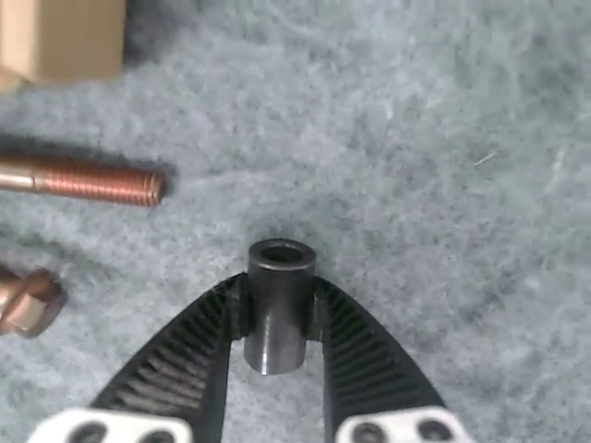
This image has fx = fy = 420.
The point at (24, 96) and the point at (244, 401) differ in depth, and the closer of them is the point at (24, 96).
By my estimate, the point at (114, 202) is 112 millimetres from the camera.
Measured from the camera, the point at (168, 302) is 127 millimetres away.
From the point at (24, 96) to the point at (496, 276) it is 141 millimetres.
The camera's distance to the point at (130, 69) comes out to 107 millimetres.
The point at (244, 401) and the point at (114, 202) sit about 75 millimetres from each other.
The camera is separated from the point at (408, 280) by 126 millimetres.
